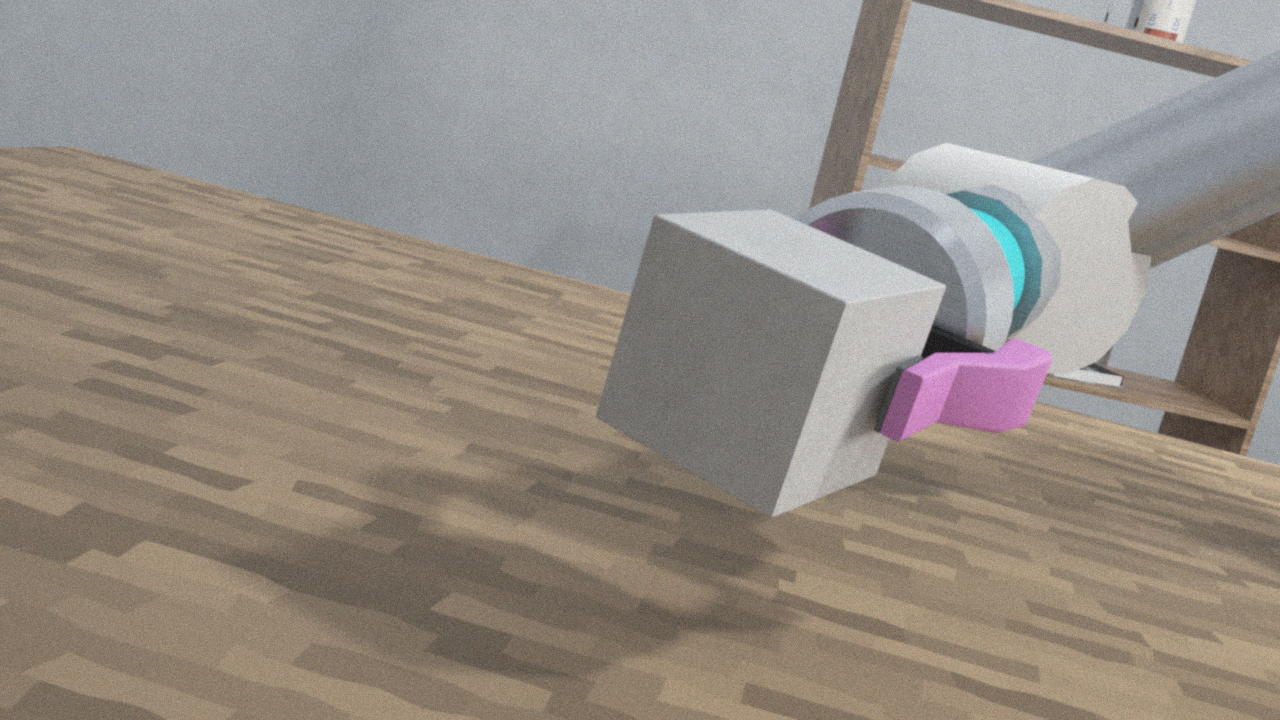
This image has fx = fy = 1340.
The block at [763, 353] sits 32 cm from the camera.
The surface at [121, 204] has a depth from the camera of 79 cm.
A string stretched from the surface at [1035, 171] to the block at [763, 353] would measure 27 cm.
